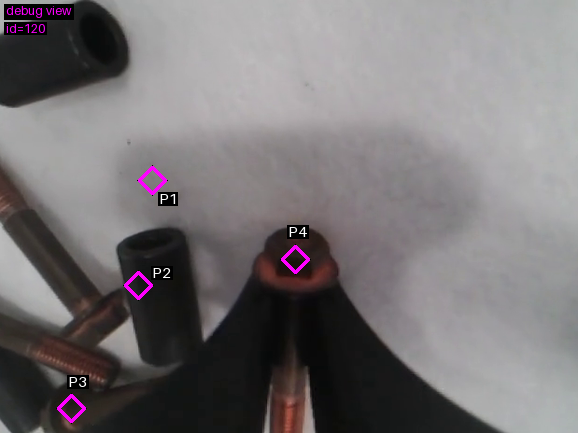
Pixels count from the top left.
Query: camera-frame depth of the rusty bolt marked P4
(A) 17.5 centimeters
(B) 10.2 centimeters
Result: (B)
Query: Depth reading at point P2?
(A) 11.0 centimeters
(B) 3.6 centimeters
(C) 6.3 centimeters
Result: (A)
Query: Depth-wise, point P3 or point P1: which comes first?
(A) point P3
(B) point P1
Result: (B)
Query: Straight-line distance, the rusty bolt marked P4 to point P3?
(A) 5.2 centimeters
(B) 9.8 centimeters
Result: (B)
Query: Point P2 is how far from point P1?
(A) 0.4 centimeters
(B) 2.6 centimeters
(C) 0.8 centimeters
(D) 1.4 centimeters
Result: (B)
